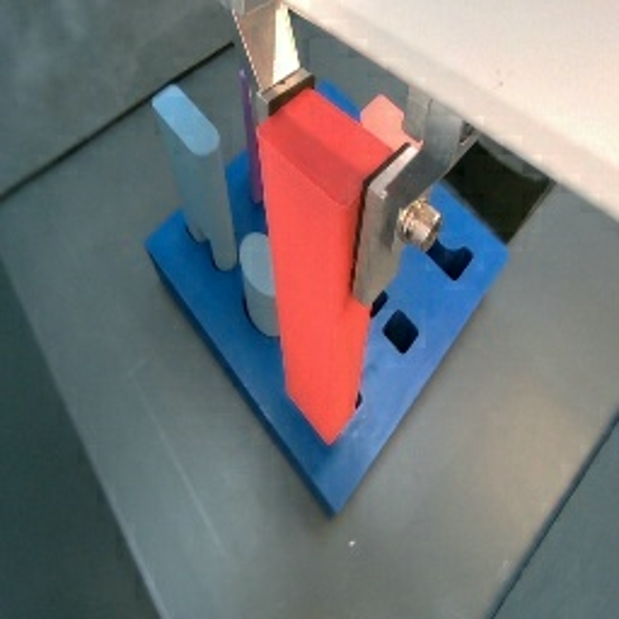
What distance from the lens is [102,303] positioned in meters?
0.36

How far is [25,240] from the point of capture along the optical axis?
1.238 ft

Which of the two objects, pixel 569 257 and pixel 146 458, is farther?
pixel 569 257

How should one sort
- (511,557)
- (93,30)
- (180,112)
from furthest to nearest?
(93,30), (511,557), (180,112)

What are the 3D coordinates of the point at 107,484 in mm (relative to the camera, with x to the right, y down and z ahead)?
(-157, 104, 302)

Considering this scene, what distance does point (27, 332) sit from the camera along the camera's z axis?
336 mm

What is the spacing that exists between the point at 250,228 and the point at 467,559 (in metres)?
0.27

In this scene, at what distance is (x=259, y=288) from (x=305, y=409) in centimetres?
6.8

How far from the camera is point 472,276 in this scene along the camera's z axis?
12.75 inches

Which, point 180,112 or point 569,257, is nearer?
point 180,112

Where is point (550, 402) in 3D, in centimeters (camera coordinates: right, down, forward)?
(22.5, 6.1, 34.0)

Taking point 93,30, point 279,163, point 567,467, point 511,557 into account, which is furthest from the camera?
point 93,30

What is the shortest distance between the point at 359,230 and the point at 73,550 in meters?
0.25

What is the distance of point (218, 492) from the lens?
0.996 feet

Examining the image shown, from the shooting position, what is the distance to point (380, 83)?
1.565 ft

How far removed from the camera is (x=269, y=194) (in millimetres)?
137

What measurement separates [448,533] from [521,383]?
0.13m

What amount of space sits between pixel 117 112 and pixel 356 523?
415 millimetres

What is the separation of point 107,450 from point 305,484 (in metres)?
0.17

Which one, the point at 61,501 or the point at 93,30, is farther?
the point at 93,30

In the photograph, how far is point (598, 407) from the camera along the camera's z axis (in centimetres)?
34.0

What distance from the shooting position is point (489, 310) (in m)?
0.37

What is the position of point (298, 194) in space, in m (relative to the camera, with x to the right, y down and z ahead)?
(-0.001, -0.028, 0.122)
